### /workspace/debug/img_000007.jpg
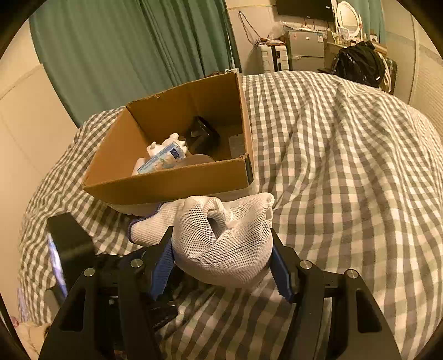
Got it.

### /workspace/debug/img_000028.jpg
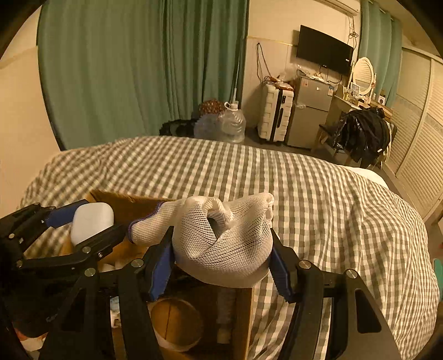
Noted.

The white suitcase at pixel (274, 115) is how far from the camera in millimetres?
1555 millimetres
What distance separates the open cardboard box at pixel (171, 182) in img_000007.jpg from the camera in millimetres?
158 millimetres
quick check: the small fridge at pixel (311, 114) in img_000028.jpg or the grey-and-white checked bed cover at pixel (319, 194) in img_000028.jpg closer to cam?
The grey-and-white checked bed cover
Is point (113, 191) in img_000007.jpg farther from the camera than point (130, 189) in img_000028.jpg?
No
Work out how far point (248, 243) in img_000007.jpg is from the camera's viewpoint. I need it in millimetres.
91 millimetres
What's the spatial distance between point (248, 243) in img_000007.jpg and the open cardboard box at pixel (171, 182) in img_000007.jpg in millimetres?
98 millimetres
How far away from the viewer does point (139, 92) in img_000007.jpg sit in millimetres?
1259 millimetres
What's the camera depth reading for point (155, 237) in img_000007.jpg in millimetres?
129 millimetres
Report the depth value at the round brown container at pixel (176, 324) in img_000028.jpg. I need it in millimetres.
176 millimetres
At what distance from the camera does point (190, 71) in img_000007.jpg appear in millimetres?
1892 millimetres
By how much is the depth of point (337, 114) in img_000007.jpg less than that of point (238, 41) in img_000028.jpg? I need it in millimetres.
1221 millimetres
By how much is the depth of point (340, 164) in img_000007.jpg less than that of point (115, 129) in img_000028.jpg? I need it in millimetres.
893 millimetres
